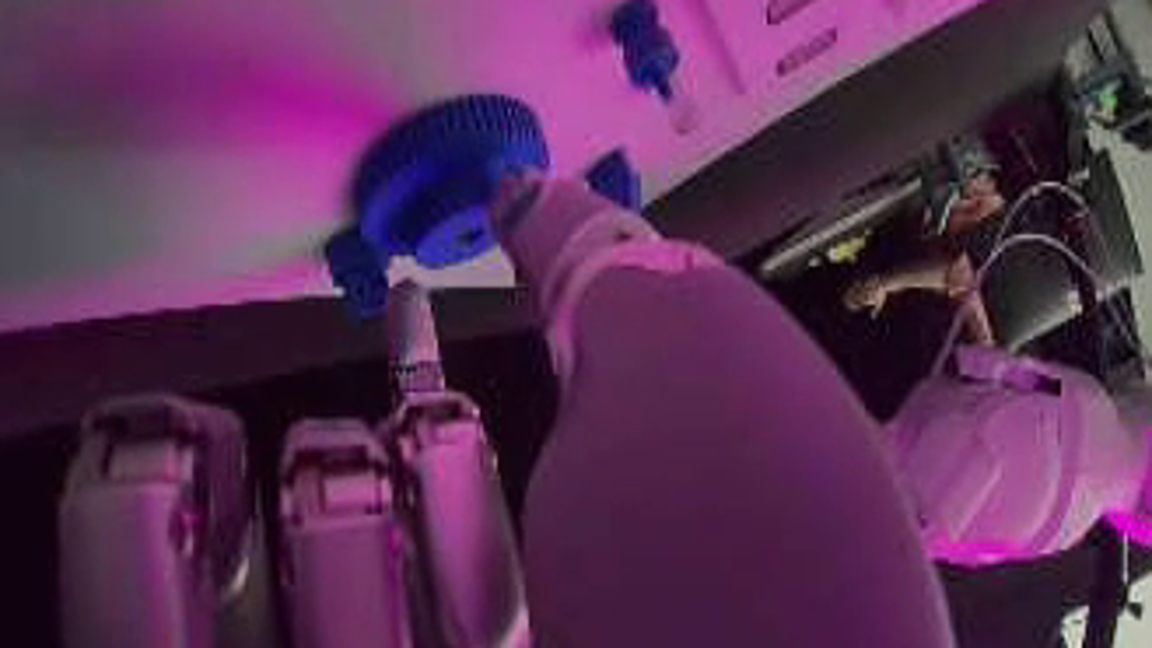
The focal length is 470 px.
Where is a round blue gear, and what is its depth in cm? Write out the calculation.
Location: (425, 190)
Opposite edges: (376, 252), (524, 103)
Size in pixels = sqrt((524 - 376)**2 + (252 - 103)**2) = 210 px
Real size ~ 5.9 cm
Distance from the camera = focal length * real size / size in pixels = 470 * 5.9 / 210 = 13.2 cm
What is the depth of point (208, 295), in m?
0.14
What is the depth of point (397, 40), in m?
0.09
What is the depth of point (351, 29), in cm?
7.9
